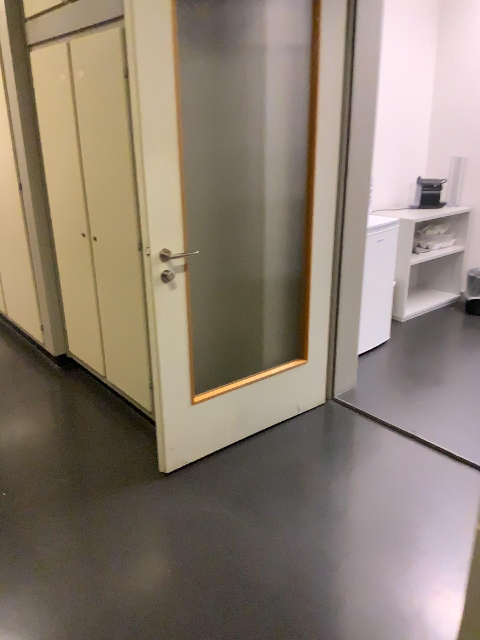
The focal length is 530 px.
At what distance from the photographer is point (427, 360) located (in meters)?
3.34

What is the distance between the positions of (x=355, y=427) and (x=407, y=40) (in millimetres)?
3058

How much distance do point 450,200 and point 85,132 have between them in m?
3.09

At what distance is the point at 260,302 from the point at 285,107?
91 centimetres

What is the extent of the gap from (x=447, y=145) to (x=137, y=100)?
3246mm

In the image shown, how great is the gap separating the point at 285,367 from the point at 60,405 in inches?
50.4

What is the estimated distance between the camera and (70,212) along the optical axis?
2861mm

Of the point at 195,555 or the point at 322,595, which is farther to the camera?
the point at 195,555

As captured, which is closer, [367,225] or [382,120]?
[367,225]

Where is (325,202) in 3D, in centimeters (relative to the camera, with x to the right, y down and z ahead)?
(41, -52, 250)

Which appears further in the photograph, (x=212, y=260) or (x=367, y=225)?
(x=367, y=225)

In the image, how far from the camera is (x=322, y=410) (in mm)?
2867

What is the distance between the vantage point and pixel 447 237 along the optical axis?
14.1 feet

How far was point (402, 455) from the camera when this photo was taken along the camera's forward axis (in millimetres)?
2434

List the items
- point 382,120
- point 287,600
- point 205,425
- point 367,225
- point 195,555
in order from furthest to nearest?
point 382,120 → point 367,225 → point 205,425 → point 195,555 → point 287,600

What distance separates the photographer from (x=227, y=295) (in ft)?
8.69

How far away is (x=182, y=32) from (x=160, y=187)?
83cm

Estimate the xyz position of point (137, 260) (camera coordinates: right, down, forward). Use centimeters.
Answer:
(-45, -24, 235)

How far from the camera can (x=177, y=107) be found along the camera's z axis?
6.23ft

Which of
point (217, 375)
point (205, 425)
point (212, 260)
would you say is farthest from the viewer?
point (217, 375)

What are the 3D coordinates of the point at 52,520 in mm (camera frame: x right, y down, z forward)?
(-732, 813, 2078)

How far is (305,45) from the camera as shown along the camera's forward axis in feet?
7.62

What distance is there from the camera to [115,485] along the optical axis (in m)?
2.28
